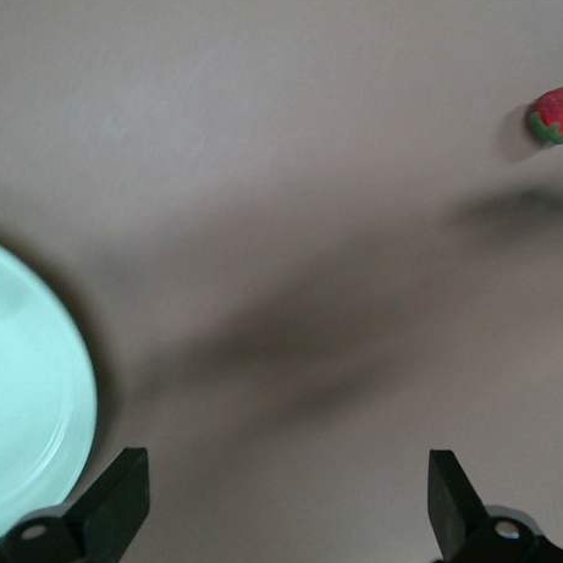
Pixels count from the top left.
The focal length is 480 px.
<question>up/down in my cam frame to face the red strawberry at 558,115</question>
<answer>Up.</answer>
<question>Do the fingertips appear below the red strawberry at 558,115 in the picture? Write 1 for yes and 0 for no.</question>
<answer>1.</answer>
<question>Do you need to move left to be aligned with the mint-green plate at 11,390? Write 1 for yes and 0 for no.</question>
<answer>1</answer>
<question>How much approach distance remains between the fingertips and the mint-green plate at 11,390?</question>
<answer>9.0 cm.</answer>
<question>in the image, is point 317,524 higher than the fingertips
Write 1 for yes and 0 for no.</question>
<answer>0.</answer>
